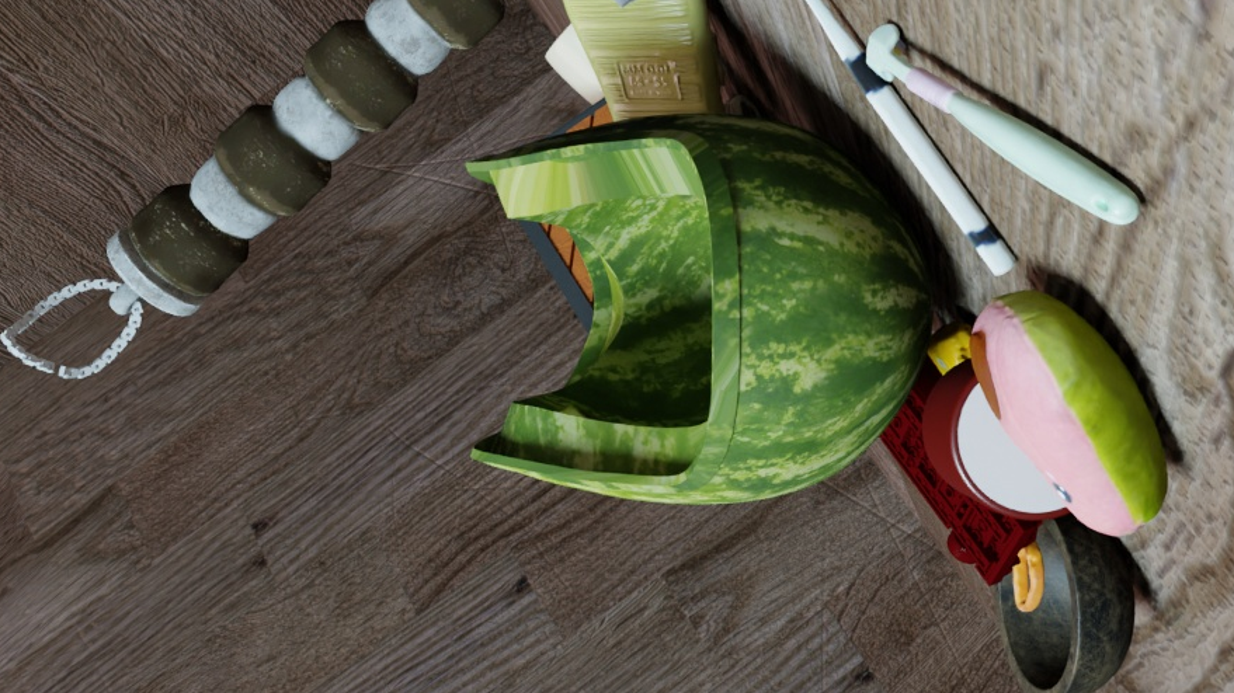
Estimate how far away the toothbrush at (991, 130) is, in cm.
43.2
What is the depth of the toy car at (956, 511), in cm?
78.0
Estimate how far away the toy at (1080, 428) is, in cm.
51.1
